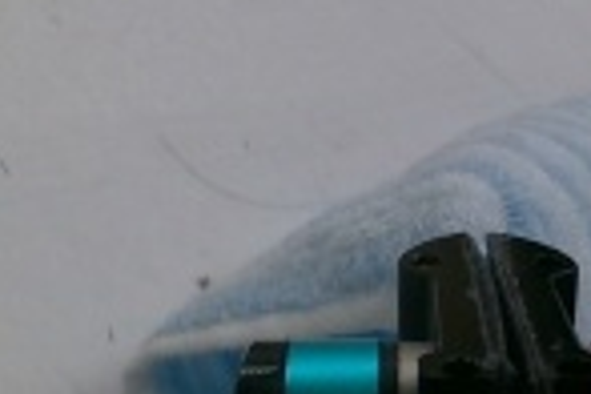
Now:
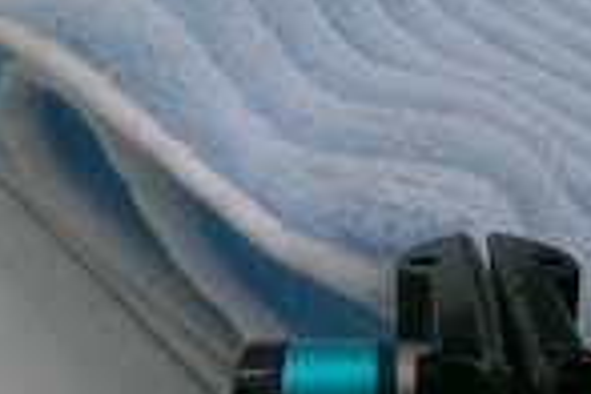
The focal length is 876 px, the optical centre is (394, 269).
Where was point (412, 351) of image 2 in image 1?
on the gripper
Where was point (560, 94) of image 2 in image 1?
out of view
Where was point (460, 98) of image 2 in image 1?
out of view
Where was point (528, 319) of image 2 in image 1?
on the gripper
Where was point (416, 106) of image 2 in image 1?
out of view
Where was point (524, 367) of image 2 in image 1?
on the gripper
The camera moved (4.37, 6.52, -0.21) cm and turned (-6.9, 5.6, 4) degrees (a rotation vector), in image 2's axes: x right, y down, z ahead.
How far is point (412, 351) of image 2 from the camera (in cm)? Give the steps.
Match in image 1: it moves with the camera, so can't triangulate
Estimated depth ≈ 8.5 cm
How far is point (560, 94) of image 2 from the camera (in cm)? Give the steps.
Match in image 1: out of view, so can't triangulate
Estimated depth ≈ 20.1 cm
